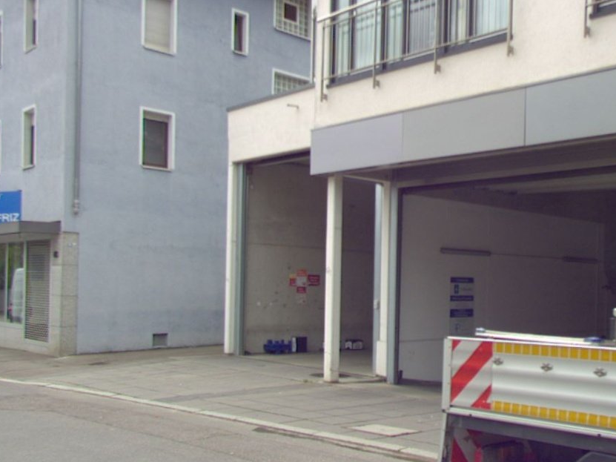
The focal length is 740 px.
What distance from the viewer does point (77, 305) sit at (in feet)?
62.2

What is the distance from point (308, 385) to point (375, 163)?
3.87 meters

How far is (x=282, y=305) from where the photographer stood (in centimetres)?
1894

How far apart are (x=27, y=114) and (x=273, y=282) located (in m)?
8.28

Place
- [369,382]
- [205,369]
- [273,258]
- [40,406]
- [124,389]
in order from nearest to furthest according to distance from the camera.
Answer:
1. [40,406]
2. [124,389]
3. [369,382]
4. [205,369]
5. [273,258]

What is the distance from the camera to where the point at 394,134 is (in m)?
11.6

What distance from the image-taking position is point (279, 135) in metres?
16.8

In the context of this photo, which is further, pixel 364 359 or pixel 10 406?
pixel 364 359

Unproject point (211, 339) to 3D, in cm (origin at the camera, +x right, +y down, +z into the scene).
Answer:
(-265, 296, 2116)

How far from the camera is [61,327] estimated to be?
18755mm

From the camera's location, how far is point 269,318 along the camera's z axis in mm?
18658

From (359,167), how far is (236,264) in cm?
672

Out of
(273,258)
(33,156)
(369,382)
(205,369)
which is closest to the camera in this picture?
(369,382)

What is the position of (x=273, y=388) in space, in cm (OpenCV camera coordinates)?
(-56, 260, 1267)

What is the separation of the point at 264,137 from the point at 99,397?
7.35 m

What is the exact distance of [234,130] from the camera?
18151mm

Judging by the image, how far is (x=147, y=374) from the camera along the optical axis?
14.6m

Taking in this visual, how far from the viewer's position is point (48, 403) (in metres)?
11.6

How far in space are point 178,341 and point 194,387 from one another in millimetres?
7966

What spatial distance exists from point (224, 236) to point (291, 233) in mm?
3134

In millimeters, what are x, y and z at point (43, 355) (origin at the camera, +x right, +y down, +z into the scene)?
(-6553, 3052, 19475)

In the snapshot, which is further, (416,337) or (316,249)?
(316,249)
